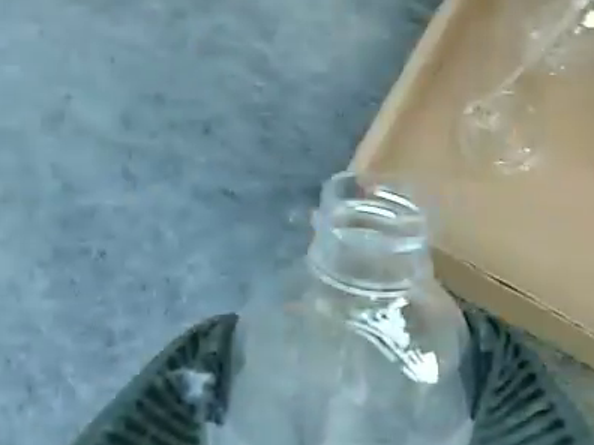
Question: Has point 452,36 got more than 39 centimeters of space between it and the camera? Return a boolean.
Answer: false

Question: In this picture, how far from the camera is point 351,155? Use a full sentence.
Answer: The depth at point 351,155 is 26.5 centimeters.

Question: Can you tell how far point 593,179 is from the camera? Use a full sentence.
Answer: Measured from the camera, point 593,179 is 25.9 centimeters away.

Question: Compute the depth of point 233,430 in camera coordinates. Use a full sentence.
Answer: The depth of point 233,430 is 10.6 centimeters.

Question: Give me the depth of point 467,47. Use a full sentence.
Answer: Looking through the camera, point 467,47 is about 28.0 centimeters away.

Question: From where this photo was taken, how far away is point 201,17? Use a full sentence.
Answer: From the look of it, point 201,17 is 28.7 centimeters from the camera.

